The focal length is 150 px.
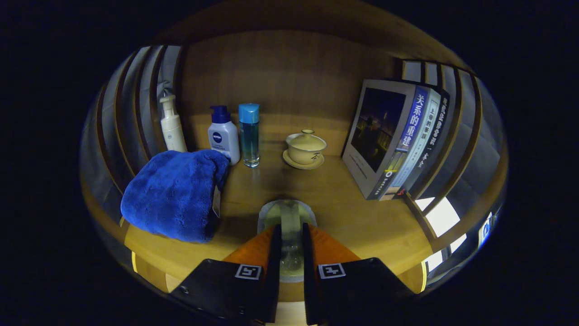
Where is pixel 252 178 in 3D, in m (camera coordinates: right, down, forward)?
(-0.075, 0.029, 0.256)

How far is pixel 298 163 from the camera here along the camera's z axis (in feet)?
0.958

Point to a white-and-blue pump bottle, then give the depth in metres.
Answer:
(223, 135), 0.248 metres

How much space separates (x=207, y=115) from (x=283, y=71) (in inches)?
8.60

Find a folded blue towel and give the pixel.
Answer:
(176, 194)

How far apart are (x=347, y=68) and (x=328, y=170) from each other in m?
0.270

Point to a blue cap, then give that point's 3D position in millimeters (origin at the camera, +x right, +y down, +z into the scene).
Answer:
(249, 112), at (-75, -101, 226)

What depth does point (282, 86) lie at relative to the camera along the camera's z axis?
272 mm

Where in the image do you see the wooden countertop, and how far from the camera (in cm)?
[353,218], 18.8 cm

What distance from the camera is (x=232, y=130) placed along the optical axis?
10.13 inches

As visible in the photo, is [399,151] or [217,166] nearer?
[399,151]

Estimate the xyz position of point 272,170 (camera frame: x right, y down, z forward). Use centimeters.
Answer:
(-4.0, 1.3, 28.3)

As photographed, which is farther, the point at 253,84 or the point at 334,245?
the point at 253,84

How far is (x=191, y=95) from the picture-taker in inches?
10.20

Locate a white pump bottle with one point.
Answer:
(172, 126)

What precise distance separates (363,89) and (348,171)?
0.203 m

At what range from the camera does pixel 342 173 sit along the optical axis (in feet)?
0.943

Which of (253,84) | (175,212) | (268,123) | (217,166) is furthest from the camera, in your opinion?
(268,123)

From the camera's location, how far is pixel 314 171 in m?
0.285

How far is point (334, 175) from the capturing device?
279mm

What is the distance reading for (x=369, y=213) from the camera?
0.196 m

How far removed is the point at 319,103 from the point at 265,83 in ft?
0.431
